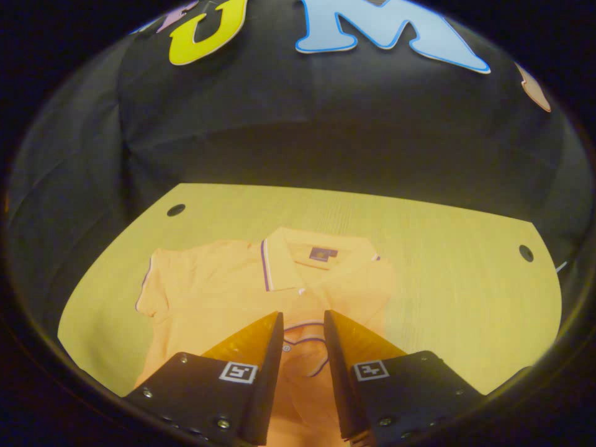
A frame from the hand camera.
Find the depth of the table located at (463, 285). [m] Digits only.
0.208
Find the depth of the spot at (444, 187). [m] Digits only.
0.348
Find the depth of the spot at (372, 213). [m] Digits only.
0.382
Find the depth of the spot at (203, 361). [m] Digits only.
0.063
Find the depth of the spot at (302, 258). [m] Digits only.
0.296
